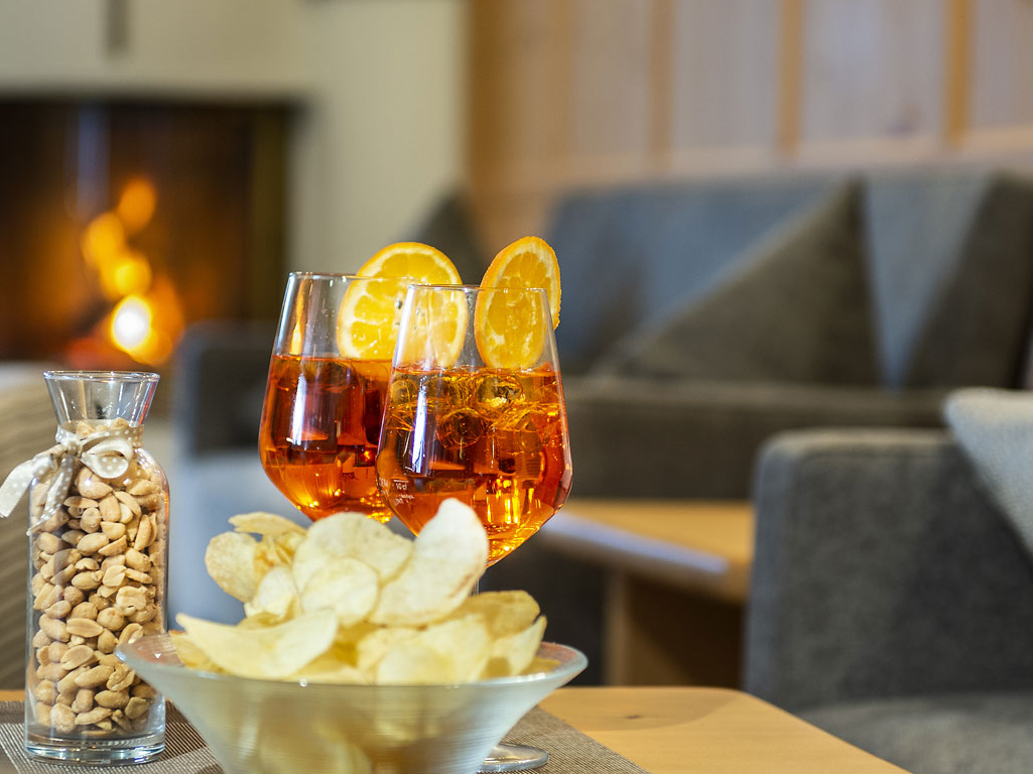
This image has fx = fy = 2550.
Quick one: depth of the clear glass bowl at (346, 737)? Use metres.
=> Approx. 1.022 metres.
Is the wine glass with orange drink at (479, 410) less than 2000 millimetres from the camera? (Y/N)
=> Y.
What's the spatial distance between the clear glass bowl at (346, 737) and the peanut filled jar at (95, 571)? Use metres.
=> Approx. 0.174 metres.
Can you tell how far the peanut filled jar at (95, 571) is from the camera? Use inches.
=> Approx. 44.8 inches.
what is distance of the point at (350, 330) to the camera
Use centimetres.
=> Approx. 124.3 centimetres.
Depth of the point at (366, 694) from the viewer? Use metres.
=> Approx. 1.003 metres.
